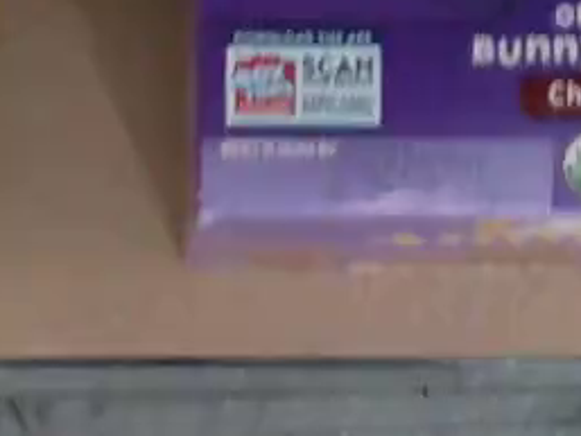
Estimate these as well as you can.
In terms of distance to the camera, which is greater: the surface at column 344, row 37 or the surface at column 534, row 285?
=> I'd go with the surface at column 534, row 285.
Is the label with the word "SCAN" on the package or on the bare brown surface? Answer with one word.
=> Package
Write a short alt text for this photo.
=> A blurry close-up of the lower corner of a purple package against a brown surface.
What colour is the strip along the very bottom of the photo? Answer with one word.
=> Grey
